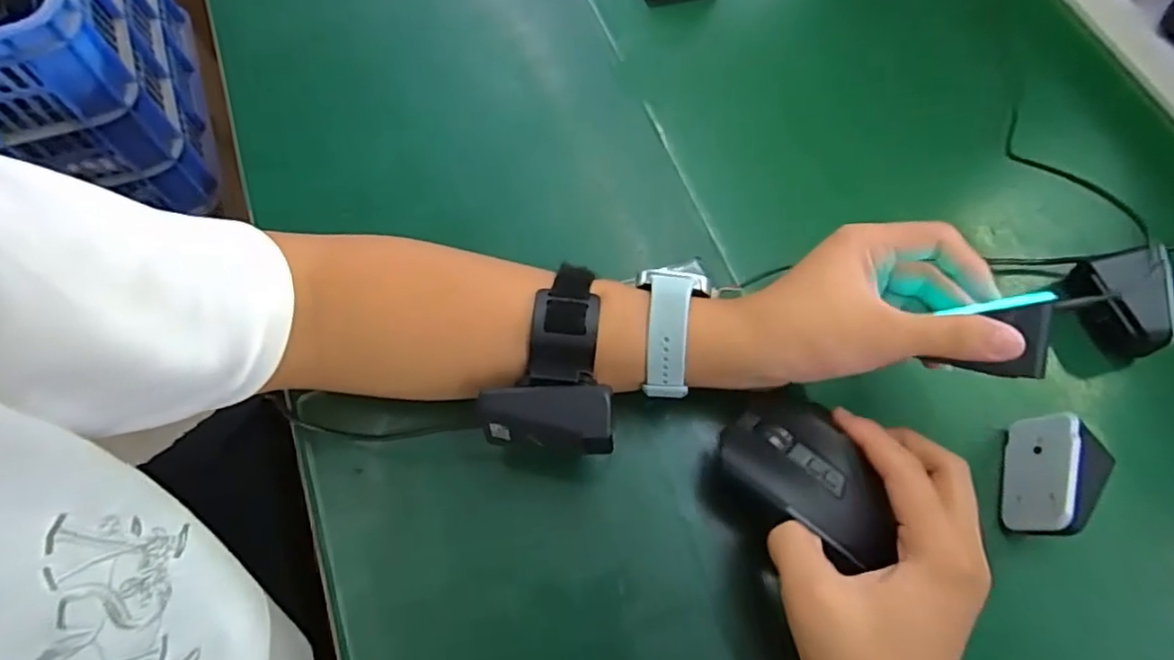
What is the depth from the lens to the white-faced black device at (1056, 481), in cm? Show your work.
Edges: (1058, 412), (1058, 535)
True span across the view ≈ 7.0 cm
Apparent span = 535 − 412 = 123 px
Focal length ≈ 630 px
Distance = focal length × true span ÷ apparent span = 630 × 7.0 ÷ 123 = 35.9 cm
